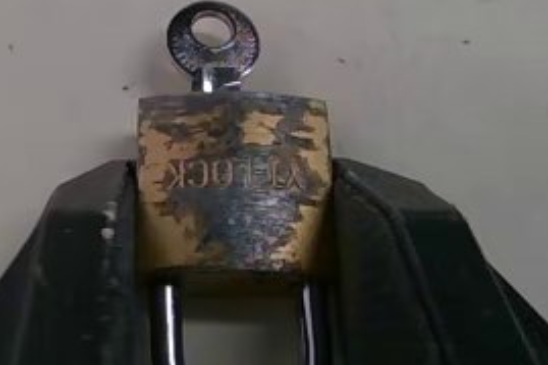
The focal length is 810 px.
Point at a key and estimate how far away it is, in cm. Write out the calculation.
Pixel: (212, 45)
Opposite edges: (171, 58), (256, 30)
Size in pixels = sqrt((256 - 171)^2 + (58 - 30)^2) = 89 px
Actual size ≈ 1.2 cm
Depth = focal length * actual size / size in pixels = 810 * 1.2 / 89 = 10.9 cm
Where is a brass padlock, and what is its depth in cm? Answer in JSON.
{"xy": [233, 182], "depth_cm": 9.0}
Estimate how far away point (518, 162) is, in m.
0.107
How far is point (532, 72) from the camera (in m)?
0.112
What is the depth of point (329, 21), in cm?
11.8
